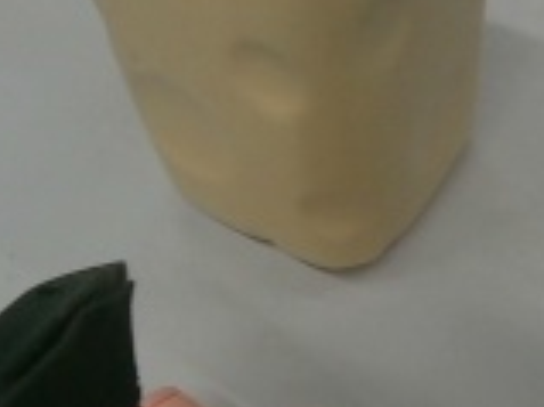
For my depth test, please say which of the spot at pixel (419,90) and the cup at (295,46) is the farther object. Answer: the spot at pixel (419,90)
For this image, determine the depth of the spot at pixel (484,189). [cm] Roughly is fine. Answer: 24 cm
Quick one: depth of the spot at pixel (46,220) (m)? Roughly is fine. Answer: 0.26 m
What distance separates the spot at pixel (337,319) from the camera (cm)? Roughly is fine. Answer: 22 cm
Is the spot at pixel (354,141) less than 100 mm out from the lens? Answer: no
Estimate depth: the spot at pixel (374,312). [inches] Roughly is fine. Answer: 9 in
